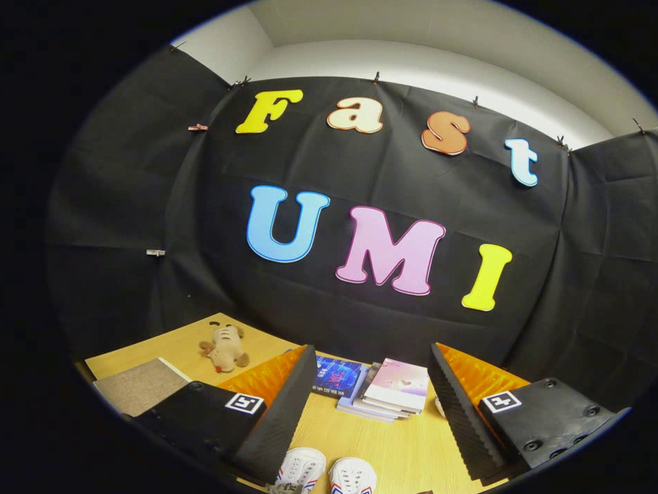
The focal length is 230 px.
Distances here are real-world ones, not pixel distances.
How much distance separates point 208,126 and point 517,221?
1.78 metres

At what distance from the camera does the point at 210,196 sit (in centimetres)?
103.3

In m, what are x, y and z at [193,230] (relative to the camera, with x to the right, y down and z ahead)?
(-0.729, -0.101, 1.066)

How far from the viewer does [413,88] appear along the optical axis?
827mm

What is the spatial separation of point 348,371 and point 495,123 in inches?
54.09

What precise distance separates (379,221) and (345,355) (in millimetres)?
644

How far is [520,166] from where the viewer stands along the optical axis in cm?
72.3

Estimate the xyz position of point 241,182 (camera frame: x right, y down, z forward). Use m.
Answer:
(-0.424, -0.343, 0.985)

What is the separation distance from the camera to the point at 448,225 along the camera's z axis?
0.79 meters

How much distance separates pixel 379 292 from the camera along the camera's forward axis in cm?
83.2

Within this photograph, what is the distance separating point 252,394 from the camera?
79 mm

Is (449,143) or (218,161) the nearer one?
(449,143)

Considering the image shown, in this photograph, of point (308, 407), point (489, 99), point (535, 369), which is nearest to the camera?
point (308, 407)

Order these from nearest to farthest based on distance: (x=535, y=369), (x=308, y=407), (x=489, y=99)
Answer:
1. (x=308, y=407)
2. (x=535, y=369)
3. (x=489, y=99)

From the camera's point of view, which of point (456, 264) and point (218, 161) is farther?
point (218, 161)

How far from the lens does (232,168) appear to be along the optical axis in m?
1.00

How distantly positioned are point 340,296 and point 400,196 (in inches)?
19.54

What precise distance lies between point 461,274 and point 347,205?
545 mm

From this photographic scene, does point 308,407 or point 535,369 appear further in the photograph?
point 535,369

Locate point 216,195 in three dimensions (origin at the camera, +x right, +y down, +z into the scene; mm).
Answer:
(-571, -290, 1022)

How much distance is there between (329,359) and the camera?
66.4 cm

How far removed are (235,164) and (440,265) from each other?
3.496 feet

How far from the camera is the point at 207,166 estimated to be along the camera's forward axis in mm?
1052
